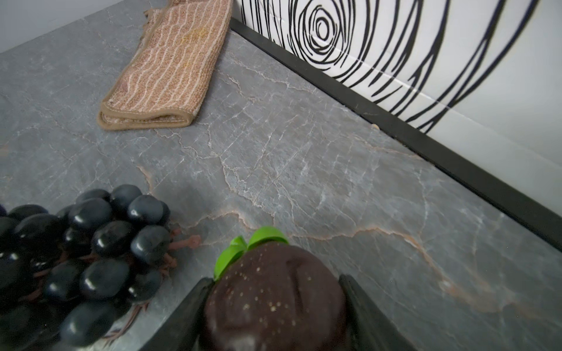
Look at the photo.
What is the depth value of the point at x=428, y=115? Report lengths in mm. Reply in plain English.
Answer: The point at x=428, y=115 is at a depth of 174 millimeters.
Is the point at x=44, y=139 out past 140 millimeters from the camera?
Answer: Yes
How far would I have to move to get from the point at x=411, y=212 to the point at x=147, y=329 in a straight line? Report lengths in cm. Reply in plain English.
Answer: As the crow flies, the point at x=411, y=212 to the point at x=147, y=329 is 17.6 centimeters.
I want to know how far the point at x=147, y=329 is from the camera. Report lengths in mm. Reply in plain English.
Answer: The point at x=147, y=329 has a depth from the camera of 114 millimeters.
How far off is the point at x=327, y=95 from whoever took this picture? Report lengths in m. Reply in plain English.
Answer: The camera is separated from the point at x=327, y=95 by 0.190 meters.
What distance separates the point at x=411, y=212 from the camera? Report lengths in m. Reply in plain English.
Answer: The z-distance from the camera to the point at x=411, y=212 is 0.129 meters.
